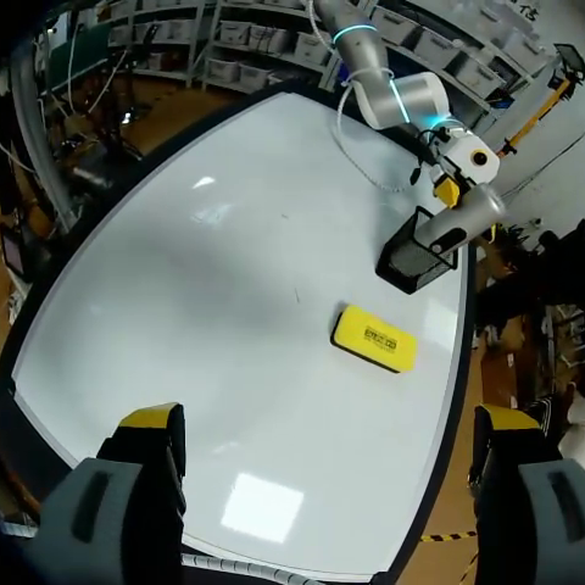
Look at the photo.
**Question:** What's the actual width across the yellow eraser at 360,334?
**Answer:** 50 mm

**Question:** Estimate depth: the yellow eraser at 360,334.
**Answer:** 299 mm

